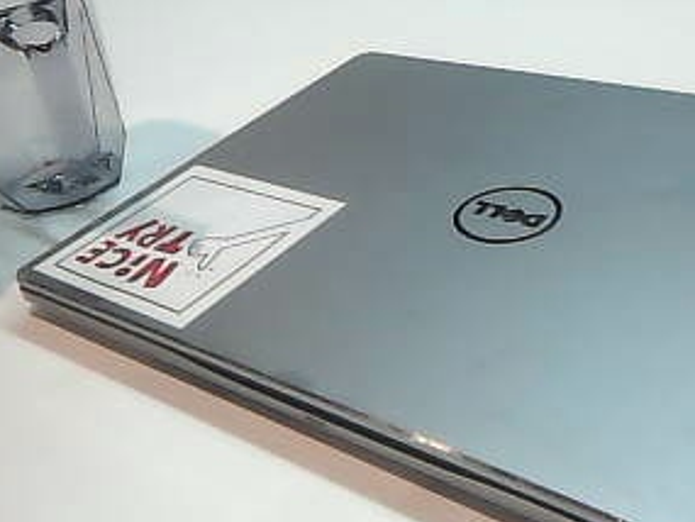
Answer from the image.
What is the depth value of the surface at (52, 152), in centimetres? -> 50.6
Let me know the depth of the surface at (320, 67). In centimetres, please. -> 62.1
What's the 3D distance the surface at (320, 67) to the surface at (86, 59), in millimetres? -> 162
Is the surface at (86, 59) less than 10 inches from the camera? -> No
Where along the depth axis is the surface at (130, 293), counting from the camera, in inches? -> 16.2
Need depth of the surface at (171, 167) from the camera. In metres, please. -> 0.543
